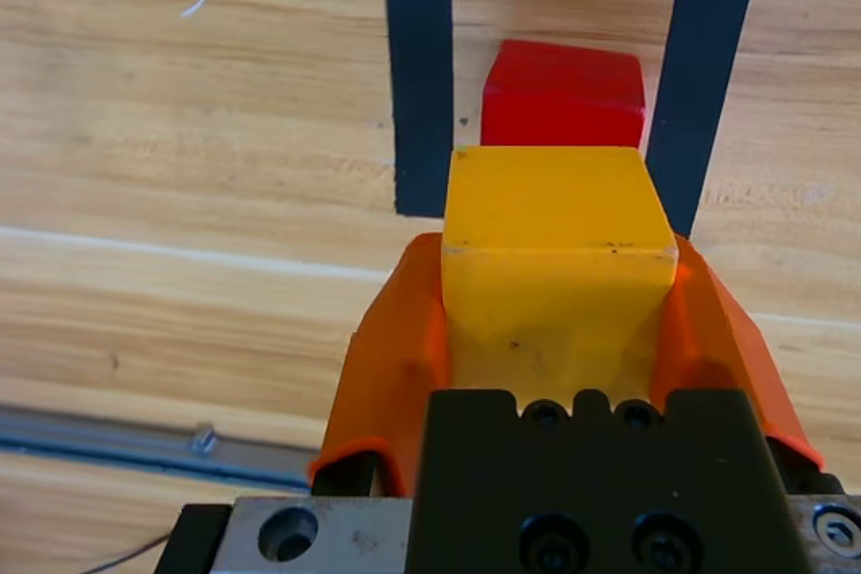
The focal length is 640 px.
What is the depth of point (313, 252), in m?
0.239
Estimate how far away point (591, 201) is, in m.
0.120
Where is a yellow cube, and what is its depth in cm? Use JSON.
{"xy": [560, 250], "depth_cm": 11.0}
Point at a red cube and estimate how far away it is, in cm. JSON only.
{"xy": [548, 96], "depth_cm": 15.1}
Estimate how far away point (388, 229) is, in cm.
22.9
